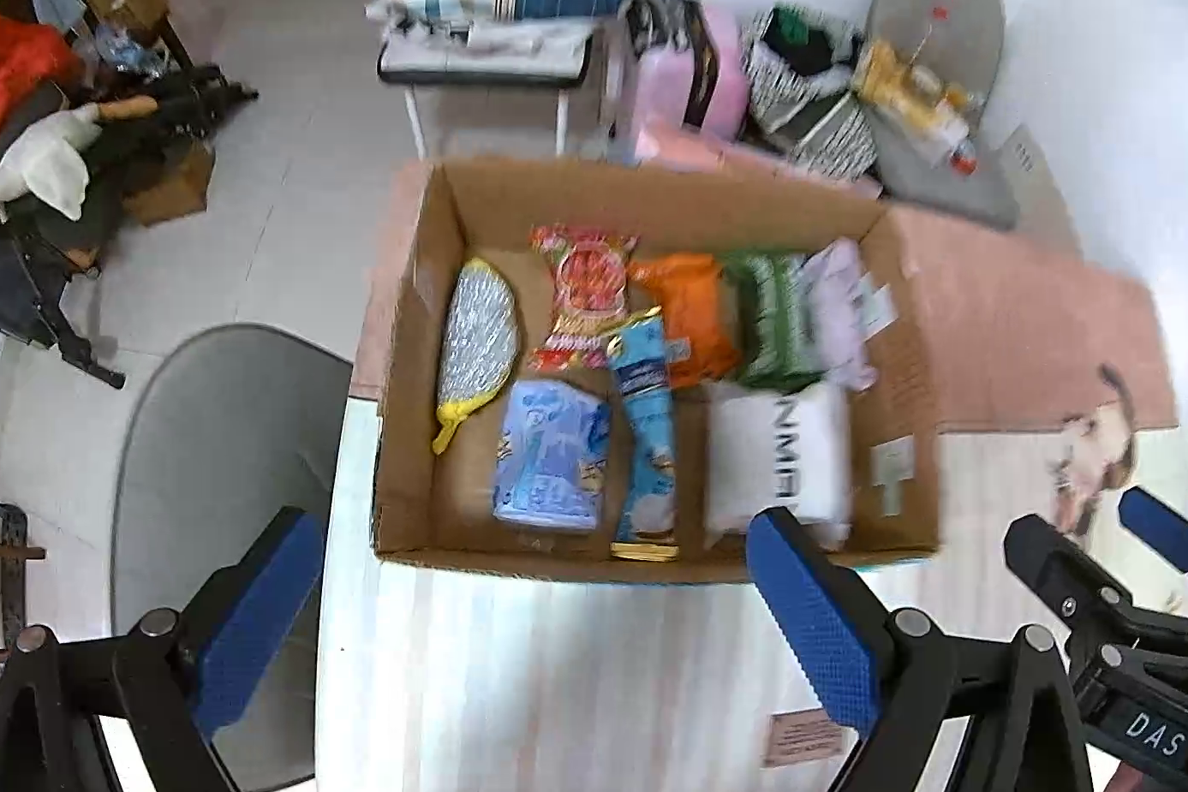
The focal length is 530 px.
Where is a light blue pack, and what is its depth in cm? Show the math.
Location: (549, 455)
Edge pixels: (543, 527), (560, 381)
Apparent size = √((560 − 543)² + (527 − 381)²) = 147 px
True size ≈ 9.6 cm
Distance from the camera = focal length × true size ÷ apparent size = 530 × 9.6 ÷ 147 = 34.6 cm
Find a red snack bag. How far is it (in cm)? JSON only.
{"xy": [583, 288], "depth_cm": 36.8}
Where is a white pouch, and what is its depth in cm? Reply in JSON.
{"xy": [776, 451], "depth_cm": 30.0}
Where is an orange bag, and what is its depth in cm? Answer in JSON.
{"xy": [686, 314], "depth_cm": 35.6}
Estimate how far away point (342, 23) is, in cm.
166.6
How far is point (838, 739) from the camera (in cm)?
28.5
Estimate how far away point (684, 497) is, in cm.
35.2
